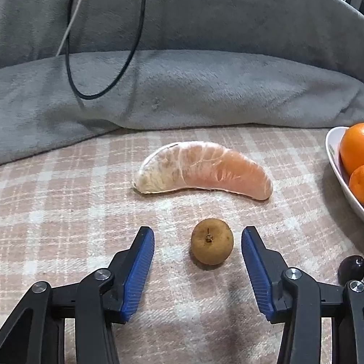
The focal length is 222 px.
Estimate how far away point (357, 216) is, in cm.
18.3
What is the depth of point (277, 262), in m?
0.09
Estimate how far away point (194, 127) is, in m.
0.23
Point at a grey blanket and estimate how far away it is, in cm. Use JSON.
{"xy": [166, 93], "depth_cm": 19.4}
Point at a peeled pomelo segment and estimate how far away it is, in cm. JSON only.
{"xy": [204, 171], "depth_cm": 17.0}
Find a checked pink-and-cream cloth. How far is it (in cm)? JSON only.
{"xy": [22, 223], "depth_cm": 12.2}
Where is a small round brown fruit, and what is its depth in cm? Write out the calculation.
Pixel: (212, 241)
Edge pixels: (190, 241), (233, 241)
Span in the image = 233 - 190 = 43 px
Physical span ~ 2.5 cm
Distance from the camera = focal length * physical span / span in the image = 222 * 2.5 / 43 = 12.9 cm
